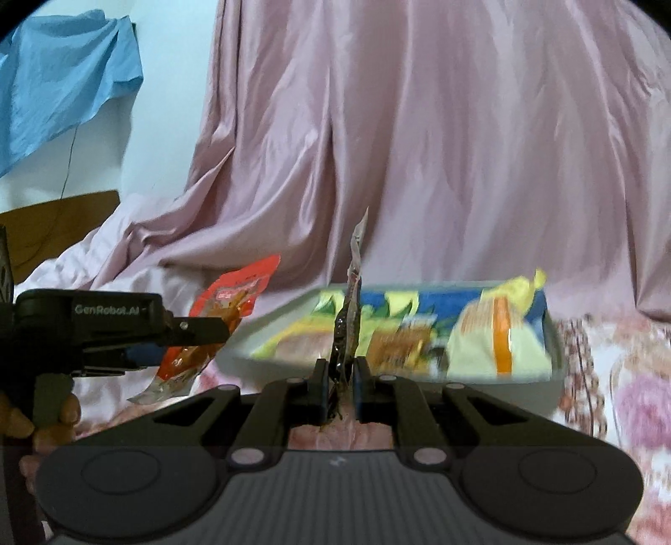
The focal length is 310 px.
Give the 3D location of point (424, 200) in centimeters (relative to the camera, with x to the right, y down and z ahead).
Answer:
(15.4, -16.3, 53.1)

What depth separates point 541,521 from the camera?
31 millimetres

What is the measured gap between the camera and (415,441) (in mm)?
61

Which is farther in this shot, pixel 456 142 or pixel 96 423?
pixel 456 142

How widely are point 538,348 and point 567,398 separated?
7.0cm

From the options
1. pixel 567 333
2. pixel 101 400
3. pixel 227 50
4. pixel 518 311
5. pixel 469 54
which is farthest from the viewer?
pixel 227 50

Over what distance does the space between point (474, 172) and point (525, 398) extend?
395mm

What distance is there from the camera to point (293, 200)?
0.49 metres

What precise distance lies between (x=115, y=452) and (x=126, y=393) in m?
0.40

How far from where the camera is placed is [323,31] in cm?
48.0

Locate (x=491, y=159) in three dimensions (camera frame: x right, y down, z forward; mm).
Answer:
(245, -212, 428)

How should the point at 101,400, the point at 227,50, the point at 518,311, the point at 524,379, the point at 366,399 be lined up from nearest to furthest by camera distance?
the point at 366,399 < the point at 524,379 < the point at 518,311 < the point at 101,400 < the point at 227,50

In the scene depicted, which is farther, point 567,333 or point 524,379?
point 567,333

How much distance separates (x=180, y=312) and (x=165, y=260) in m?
0.09

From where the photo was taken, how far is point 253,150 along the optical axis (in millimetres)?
554

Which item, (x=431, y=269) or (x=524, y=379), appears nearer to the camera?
(x=524, y=379)

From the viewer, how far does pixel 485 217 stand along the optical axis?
1.521 feet

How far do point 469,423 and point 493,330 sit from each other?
16.2 cm

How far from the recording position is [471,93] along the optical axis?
0.41m

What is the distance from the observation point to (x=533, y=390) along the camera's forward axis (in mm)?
174

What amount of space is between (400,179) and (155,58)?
1.23 meters

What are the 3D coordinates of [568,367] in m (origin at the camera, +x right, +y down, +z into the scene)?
(0.210, 0.070, 0.222)

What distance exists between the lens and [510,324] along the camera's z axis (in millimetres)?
201
